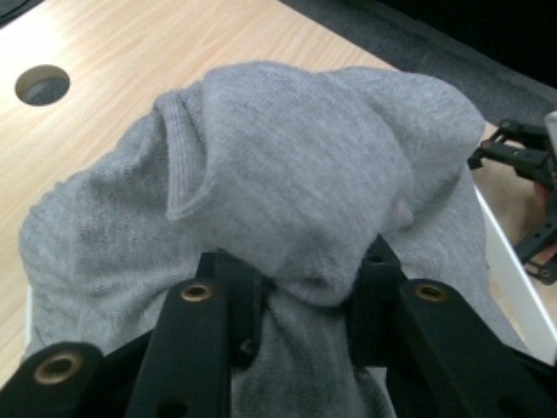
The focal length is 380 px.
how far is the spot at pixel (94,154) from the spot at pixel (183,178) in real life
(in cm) 28.2 centimetres.
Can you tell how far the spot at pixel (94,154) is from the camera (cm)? 32.6 centimetres.
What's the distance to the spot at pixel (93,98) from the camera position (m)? 0.349 metres.
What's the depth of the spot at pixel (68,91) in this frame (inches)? 13.7 inches.
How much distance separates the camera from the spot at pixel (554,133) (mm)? 262 millimetres.
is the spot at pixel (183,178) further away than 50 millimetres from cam Yes.
